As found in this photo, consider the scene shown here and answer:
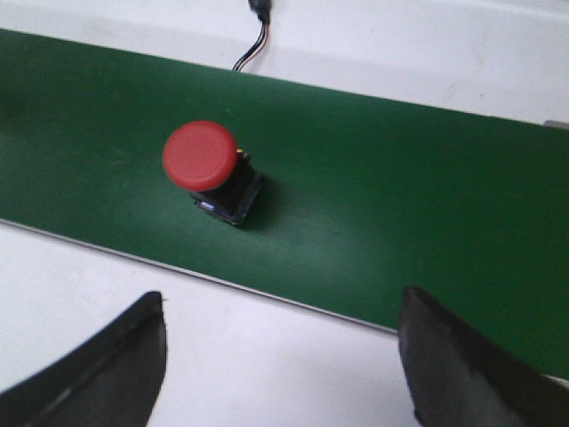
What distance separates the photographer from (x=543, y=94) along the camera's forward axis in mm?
353

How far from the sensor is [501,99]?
0.357m

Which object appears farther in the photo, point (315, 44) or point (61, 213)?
point (315, 44)

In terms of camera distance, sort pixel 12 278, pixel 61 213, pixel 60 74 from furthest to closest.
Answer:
pixel 12 278 > pixel 60 74 > pixel 61 213

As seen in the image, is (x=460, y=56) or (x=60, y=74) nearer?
(x=60, y=74)

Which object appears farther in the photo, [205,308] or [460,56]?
[460,56]

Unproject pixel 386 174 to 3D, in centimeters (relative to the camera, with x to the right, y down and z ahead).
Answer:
(6.7, -1.8, 28.0)

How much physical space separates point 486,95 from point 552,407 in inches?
13.41

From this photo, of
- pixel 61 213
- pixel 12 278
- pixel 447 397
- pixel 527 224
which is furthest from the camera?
pixel 12 278

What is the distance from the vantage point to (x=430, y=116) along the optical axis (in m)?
0.288

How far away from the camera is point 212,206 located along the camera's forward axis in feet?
0.796

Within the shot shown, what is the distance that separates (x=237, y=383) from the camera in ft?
1.056

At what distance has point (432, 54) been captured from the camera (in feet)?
1.234

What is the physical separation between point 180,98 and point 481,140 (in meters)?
0.205

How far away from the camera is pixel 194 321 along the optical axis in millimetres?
339

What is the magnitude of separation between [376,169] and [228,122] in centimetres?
10.7

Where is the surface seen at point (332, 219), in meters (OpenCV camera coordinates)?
(0.032, 0.010, 0.276)

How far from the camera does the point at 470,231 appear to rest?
264mm

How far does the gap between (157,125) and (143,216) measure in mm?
66

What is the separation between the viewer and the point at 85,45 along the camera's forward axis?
0.339 metres

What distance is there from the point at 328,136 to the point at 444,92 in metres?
0.135

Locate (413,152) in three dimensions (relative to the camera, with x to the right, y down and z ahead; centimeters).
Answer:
(8.5, -3.2, 28.2)
